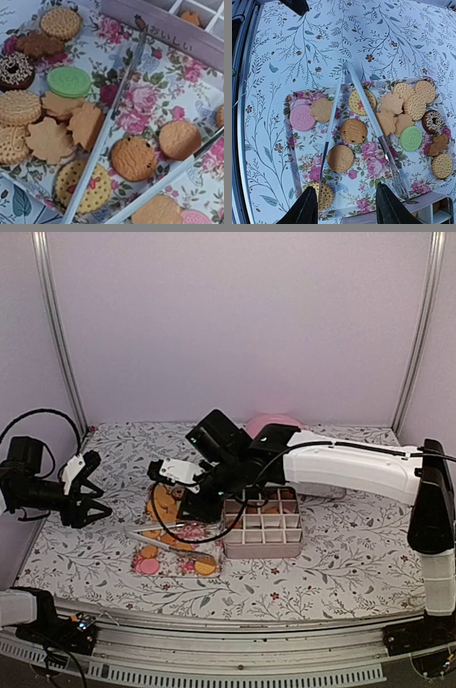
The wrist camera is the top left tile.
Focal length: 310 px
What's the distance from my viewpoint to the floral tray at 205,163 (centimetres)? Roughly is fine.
About 28 cm
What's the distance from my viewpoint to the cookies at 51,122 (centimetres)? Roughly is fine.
About 28 cm
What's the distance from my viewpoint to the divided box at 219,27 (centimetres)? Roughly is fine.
About 32 cm
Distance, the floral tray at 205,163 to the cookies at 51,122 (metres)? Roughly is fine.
About 0.15 m
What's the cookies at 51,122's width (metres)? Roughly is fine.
About 0.04 m
